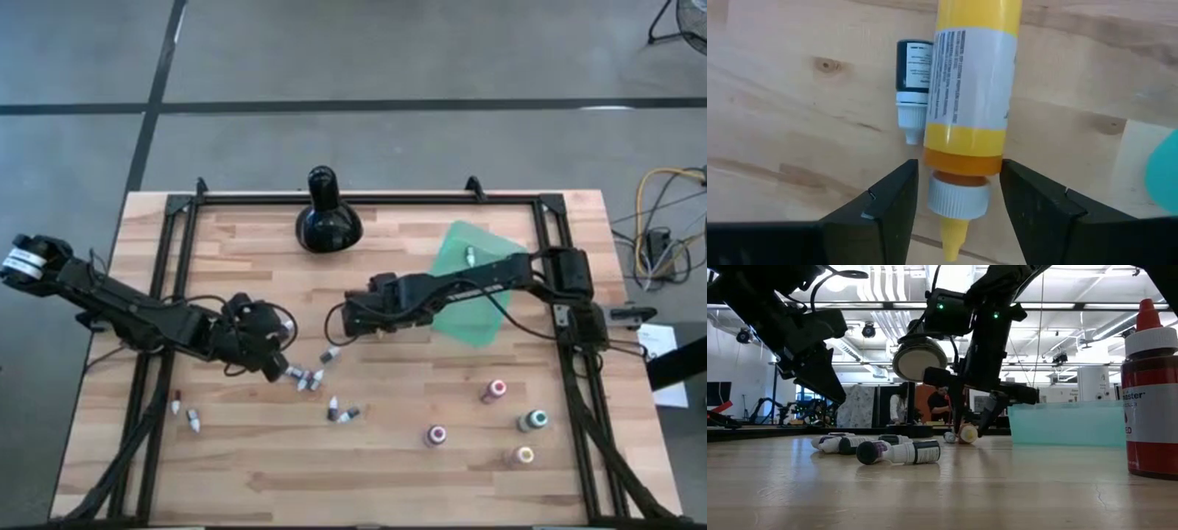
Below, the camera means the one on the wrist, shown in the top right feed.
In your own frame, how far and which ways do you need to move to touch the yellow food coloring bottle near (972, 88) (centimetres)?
right: 0.1cm, up: 3.9cm, back: 0.7cm
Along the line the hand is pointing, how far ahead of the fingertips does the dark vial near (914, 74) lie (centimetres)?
around 1.4cm
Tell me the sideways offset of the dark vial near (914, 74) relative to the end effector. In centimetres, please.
left: 2.3cm
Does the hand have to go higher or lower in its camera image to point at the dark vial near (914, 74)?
up
